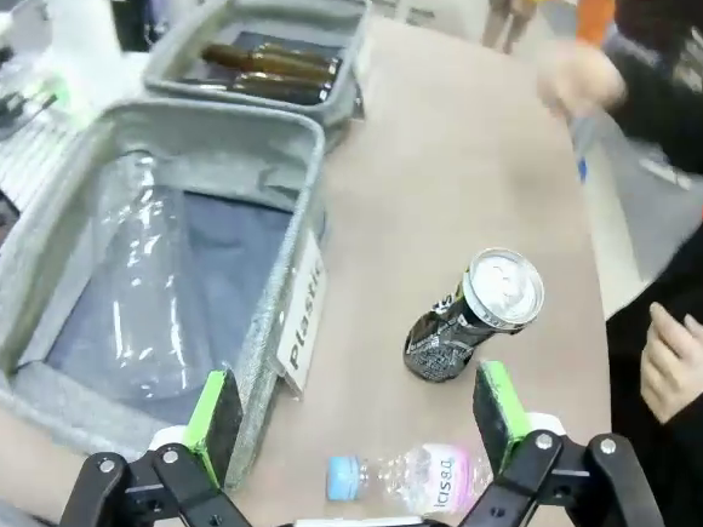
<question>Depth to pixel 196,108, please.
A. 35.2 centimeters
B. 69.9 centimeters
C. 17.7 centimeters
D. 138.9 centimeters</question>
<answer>A</answer>
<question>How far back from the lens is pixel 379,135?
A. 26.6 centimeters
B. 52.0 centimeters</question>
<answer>B</answer>
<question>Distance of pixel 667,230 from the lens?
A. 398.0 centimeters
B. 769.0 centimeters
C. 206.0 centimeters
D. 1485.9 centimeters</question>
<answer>C</answer>
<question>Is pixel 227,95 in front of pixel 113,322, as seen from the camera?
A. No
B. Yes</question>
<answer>A</answer>
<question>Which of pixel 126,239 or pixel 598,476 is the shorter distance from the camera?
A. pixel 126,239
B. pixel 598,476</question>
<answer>B</answer>
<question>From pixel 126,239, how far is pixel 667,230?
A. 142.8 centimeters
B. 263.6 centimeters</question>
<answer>B</answer>
